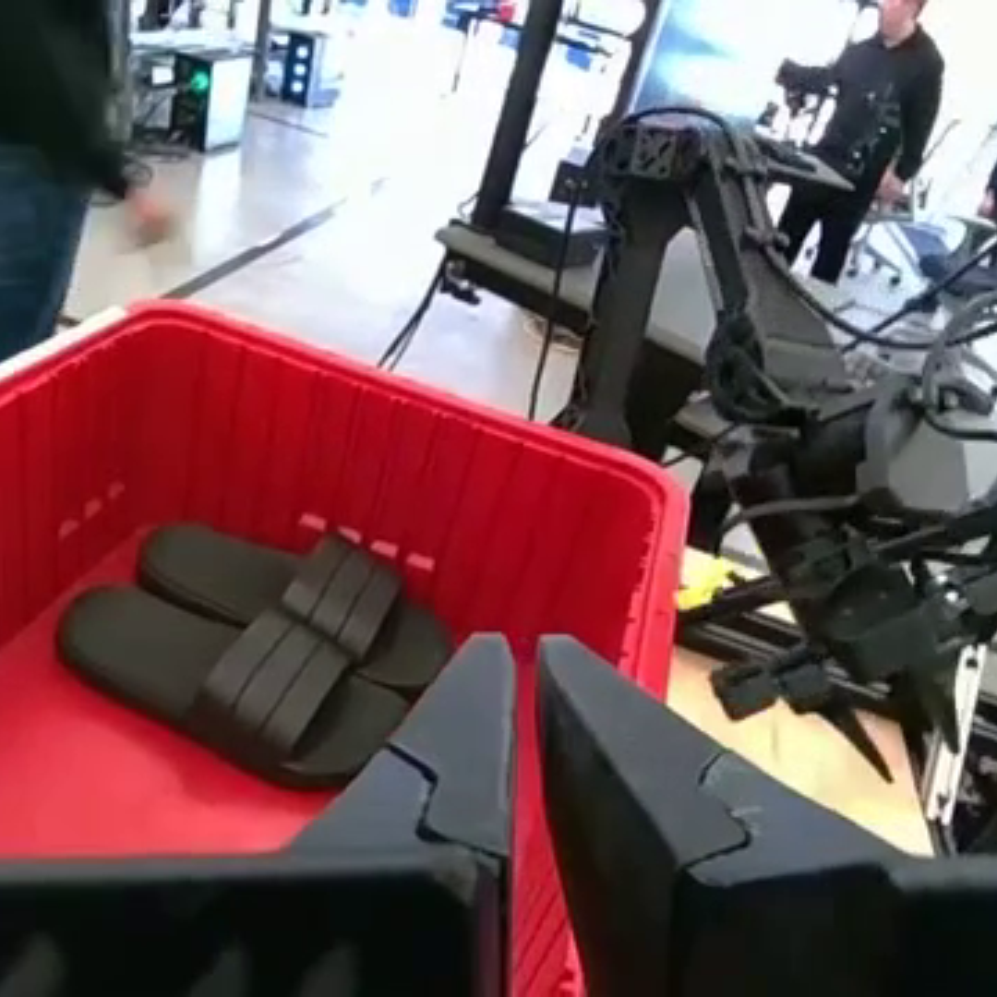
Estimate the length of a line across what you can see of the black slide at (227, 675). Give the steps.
Real size ≈ 8.9 cm
Edges: (194, 738), (258, 619)
Size in the image = √((258 - 194)² + (738 - 619)²) = 135 px
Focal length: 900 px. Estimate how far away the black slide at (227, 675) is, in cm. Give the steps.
Distance from the camera = focal length × real size / size in the image = 900 × 8.9 / 135 = 59.3 cm
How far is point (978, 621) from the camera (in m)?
0.517
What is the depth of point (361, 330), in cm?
348.0
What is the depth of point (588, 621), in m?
0.693
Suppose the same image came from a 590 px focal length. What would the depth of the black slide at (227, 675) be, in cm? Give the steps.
Distance from the camera = focal length × real size / size in the image = 590 × 8.9 / 135 = 38.9 cm
